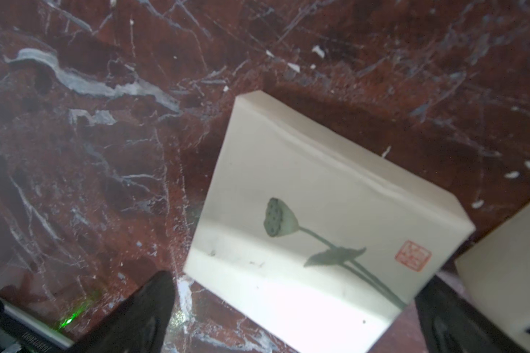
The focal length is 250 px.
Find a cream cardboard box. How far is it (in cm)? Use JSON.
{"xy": [326, 235], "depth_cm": 9.2}
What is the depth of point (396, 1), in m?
0.084
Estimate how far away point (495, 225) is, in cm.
9.3
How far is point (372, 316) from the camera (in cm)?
9.4
